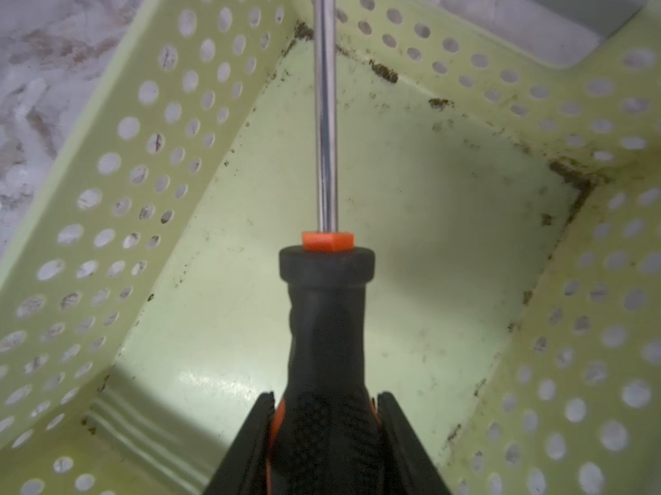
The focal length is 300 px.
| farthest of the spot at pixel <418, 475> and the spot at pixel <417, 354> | The spot at pixel <417, 354>. |
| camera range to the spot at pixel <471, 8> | 17.5 cm. |
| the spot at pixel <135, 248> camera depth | 15.2 cm. |
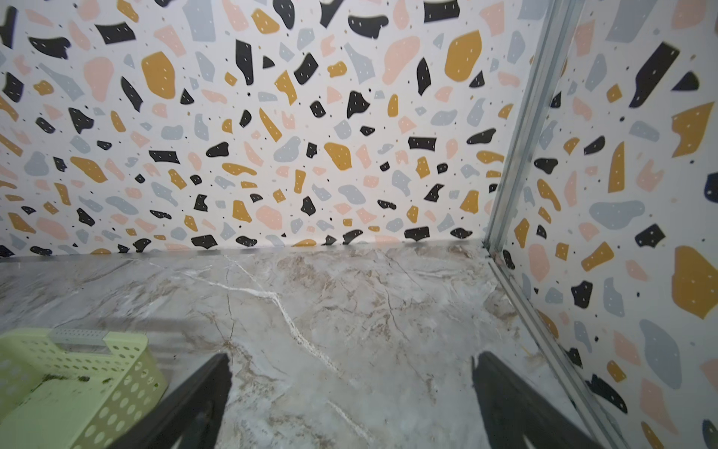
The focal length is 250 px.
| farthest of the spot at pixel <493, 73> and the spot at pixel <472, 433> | The spot at pixel <493, 73>. |
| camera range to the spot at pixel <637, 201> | 29.3 cm. |
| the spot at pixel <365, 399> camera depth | 31.8 cm. |
